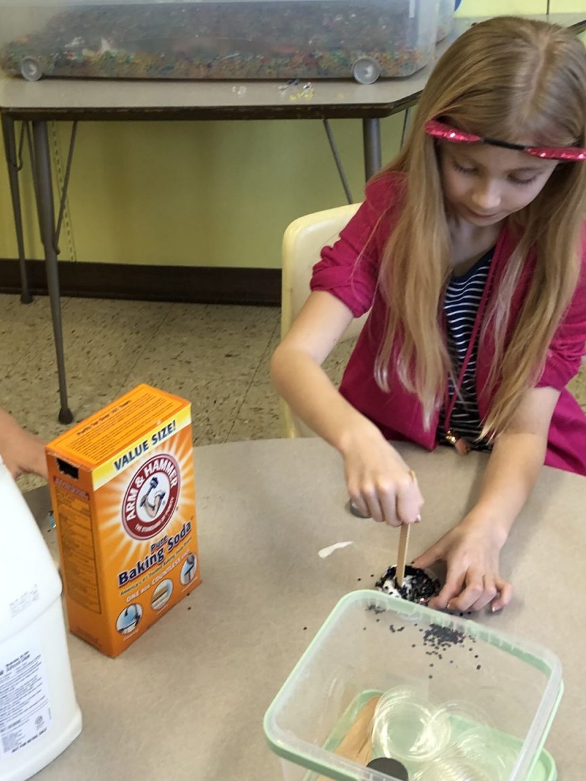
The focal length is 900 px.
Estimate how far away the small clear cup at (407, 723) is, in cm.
60.9
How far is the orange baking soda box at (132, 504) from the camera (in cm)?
69.5
